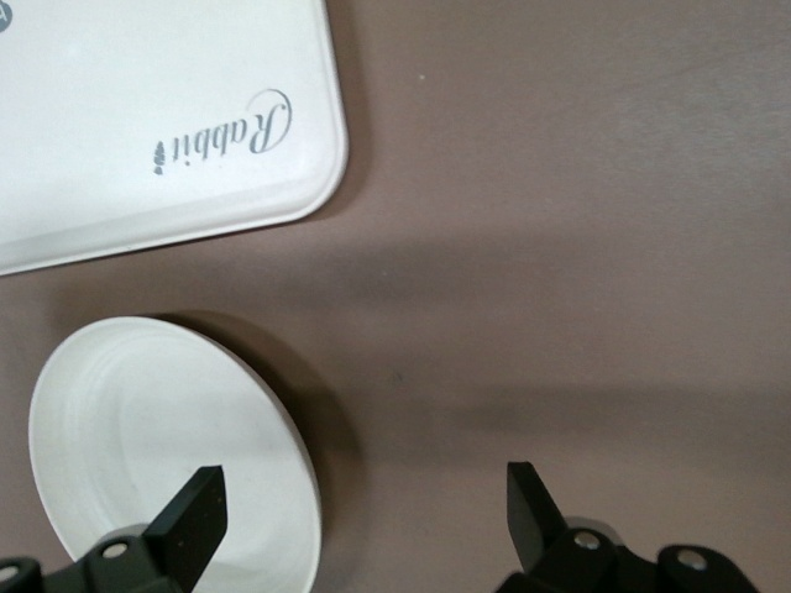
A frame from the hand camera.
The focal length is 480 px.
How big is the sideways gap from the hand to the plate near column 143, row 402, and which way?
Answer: 143 millimeters to the left
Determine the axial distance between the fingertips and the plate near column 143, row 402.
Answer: around 126 millimeters
